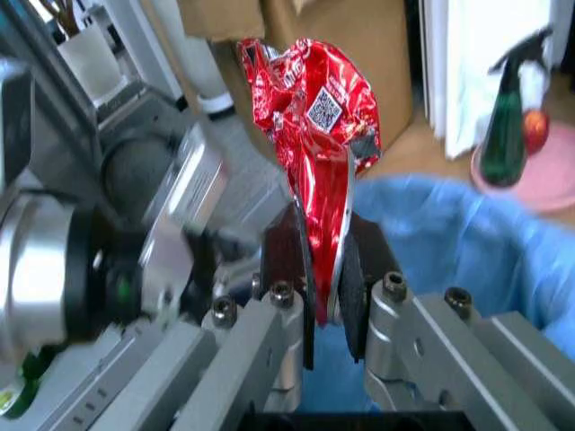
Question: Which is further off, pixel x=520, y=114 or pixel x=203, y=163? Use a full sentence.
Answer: Looking at pixel x=520, y=114 and pixel x=203, y=163, the one further back is pixel x=520, y=114.

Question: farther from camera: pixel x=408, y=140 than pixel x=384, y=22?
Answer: Yes

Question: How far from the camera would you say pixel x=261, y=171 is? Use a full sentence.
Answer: The camera is separated from pixel x=261, y=171 by 1.028 metres.

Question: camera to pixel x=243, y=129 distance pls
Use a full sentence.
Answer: Seen from the camera, pixel x=243, y=129 lies at a depth of 1.272 metres.

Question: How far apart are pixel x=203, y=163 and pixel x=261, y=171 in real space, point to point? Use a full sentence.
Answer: A straight line from pixel x=203, y=163 to pixel x=261, y=171 would be 0.867 metres long.

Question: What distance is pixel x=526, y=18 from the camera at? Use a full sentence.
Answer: Seen from the camera, pixel x=526, y=18 lies at a depth of 0.546 metres.

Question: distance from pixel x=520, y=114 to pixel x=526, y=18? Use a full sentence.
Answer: A string stretched from pixel x=520, y=114 to pixel x=526, y=18 would measure 0.135 metres.

